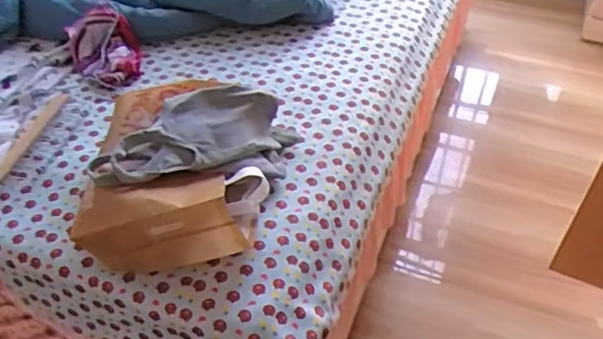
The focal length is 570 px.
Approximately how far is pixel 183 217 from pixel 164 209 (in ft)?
0.105

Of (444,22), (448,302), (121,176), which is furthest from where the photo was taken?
(444,22)

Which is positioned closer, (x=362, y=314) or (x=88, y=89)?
(x=88, y=89)

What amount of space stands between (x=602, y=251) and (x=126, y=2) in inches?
49.86

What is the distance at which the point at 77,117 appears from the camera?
125.6 centimetres

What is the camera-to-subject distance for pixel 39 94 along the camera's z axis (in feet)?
4.280

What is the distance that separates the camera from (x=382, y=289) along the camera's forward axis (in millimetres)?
1493

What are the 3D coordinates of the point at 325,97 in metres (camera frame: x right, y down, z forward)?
(0.053, -0.160, 1.280)

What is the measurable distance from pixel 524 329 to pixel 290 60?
0.875 m

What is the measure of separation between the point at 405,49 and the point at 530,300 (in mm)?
721

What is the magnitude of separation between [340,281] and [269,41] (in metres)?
0.674

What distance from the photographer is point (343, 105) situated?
1264mm

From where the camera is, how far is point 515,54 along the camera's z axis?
95.51 inches

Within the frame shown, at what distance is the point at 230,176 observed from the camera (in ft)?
3.230

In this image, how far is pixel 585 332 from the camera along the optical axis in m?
1.427

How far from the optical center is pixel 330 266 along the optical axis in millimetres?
1026

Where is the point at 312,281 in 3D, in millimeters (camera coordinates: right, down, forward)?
(18, 191, 984)

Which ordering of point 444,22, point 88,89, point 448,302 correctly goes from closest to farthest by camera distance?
point 88,89 → point 448,302 → point 444,22

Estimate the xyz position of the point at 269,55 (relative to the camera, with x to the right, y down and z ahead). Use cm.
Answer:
(-7.8, -27.5, 138.9)

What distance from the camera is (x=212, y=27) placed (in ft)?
4.729

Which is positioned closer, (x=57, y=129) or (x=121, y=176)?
(x=121, y=176)

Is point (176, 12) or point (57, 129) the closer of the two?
point (57, 129)

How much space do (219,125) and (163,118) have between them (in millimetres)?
97
